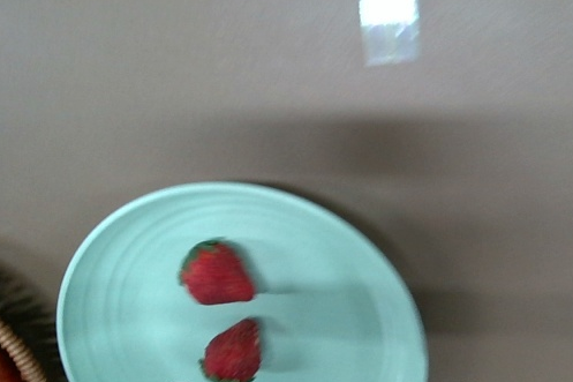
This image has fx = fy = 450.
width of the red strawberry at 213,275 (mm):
30
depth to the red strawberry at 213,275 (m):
0.223
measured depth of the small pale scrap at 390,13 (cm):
19.8
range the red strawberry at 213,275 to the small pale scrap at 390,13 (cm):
14.9
